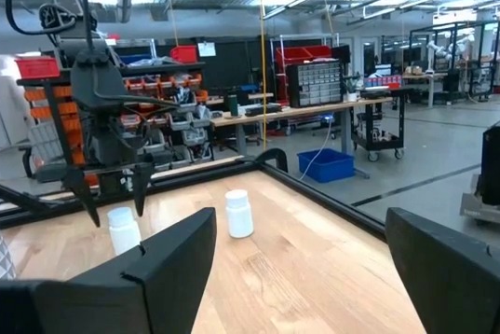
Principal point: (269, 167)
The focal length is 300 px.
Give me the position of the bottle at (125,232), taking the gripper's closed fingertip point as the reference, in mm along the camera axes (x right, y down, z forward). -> (-230, 80, 345)
